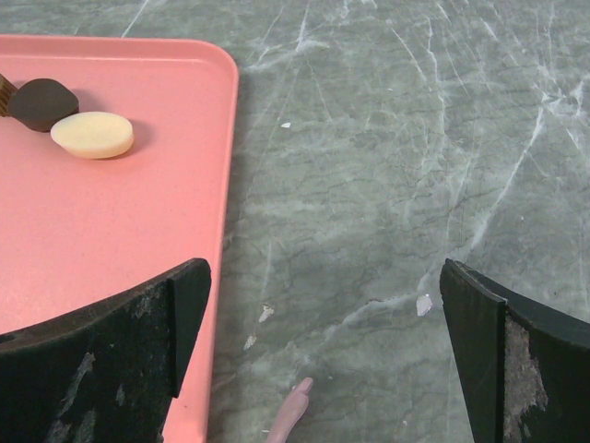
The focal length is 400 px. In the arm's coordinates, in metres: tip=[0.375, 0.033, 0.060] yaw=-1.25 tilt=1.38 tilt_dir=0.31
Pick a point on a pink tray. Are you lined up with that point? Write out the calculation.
Pink tray: at (65, 226)
Spot straight below the gripper: (324, 311)
Offset right in the image ~ -0.133 m
Offset up in the image ~ 0.039 m
Image right, in the arm's axes = (cos(yaw), sin(yaw)) = (cos(-1.25), sin(-1.25)) = (0.315, -0.949)
Image up, in the arm's axes = (-sin(yaw), cos(yaw)) = (0.949, 0.315)
Move = offset right * image right + offset up * image up = -0.133 * (0.315, -0.949) + 0.039 * (0.949, 0.315) = (-0.005, 0.139) m
Target = tip + move = (0.375, 0.033) + (-0.005, 0.139) = (0.370, 0.172) m
Length of the move = sqrt((-0.005)**2 + 0.139**2) = 0.139 m
Lined up (within 0.02 m)? 0.139 >= 0.02, so no
